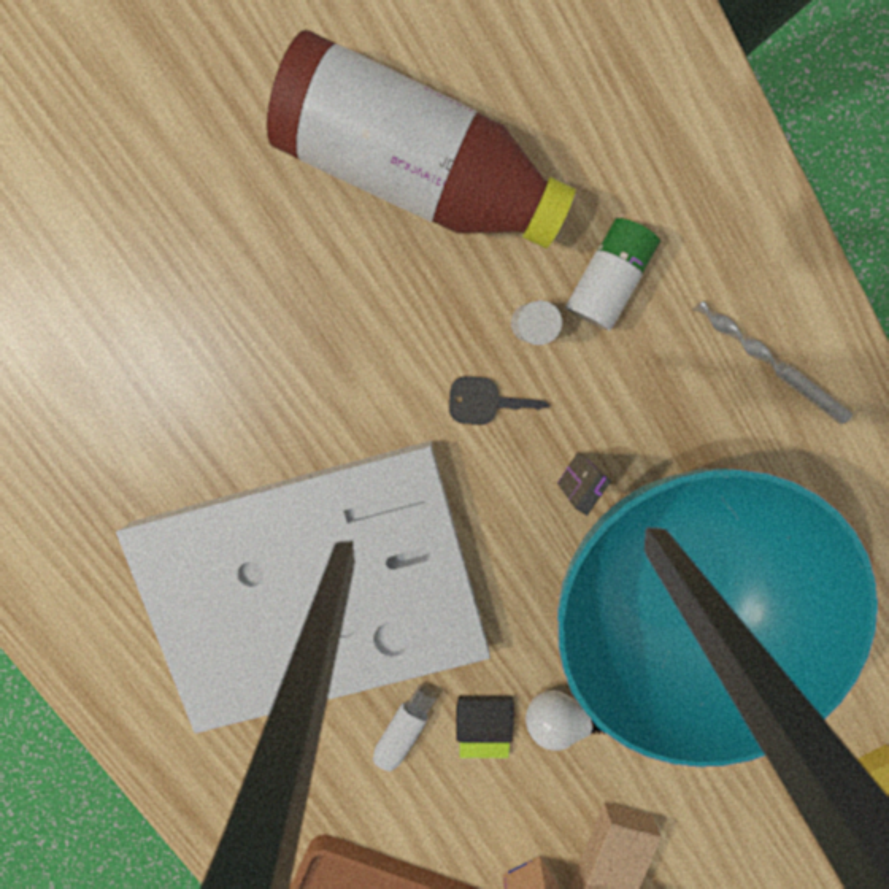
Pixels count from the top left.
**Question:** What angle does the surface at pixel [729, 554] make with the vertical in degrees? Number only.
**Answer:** 79

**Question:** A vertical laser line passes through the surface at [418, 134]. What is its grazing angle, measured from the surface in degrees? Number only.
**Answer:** 87

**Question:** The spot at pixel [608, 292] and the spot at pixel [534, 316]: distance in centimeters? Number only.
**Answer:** 4

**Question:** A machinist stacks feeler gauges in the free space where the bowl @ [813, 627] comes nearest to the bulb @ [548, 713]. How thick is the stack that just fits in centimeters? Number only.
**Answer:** 2

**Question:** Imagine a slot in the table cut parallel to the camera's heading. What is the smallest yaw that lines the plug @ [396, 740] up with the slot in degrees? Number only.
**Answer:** 31

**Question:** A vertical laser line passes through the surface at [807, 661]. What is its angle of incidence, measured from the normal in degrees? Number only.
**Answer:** 68

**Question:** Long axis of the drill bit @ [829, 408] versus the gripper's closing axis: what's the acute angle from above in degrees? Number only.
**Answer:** 37

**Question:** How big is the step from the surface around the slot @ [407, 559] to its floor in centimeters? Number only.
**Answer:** 1

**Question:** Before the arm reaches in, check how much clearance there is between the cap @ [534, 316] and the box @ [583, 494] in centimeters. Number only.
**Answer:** 7

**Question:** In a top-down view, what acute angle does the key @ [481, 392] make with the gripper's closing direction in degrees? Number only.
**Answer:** 7

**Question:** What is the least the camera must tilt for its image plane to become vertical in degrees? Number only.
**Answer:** 79

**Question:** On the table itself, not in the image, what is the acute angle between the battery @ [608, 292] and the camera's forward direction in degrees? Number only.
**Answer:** 30

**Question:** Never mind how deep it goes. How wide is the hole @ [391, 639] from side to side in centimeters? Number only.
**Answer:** 2

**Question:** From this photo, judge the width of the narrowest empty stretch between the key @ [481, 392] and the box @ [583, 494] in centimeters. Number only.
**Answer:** 3

